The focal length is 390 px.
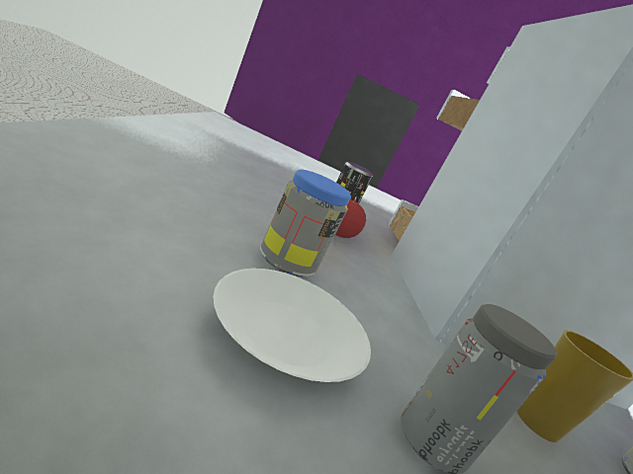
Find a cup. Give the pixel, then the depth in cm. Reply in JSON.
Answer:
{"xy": [573, 386], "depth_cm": 42.2}

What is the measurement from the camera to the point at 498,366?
11.66 inches

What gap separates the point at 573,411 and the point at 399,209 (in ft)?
1.862

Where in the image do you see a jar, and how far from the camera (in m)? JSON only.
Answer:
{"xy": [476, 388], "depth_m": 0.306}

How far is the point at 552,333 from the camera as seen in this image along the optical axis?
0.557 metres

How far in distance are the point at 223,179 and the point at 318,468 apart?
59.6cm

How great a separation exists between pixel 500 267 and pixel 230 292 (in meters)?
0.345

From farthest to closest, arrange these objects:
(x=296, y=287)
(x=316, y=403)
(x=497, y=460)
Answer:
(x=296, y=287) → (x=497, y=460) → (x=316, y=403)

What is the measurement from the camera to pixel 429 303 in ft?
1.973

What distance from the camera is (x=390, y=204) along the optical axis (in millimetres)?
1265

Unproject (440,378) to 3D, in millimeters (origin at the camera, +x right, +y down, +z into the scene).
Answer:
(105, 120, 331)

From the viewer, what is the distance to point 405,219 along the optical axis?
874mm

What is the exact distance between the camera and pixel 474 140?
0.659 meters

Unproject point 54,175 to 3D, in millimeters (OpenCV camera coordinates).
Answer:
(-336, -79, 504)

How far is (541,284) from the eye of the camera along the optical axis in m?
0.524

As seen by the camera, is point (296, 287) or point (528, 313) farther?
point (528, 313)

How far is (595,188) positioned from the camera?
47.4 cm

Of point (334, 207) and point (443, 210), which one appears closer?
point (334, 207)

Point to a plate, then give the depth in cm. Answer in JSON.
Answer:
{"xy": [292, 325], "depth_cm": 42.7}

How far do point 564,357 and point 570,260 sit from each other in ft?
0.468
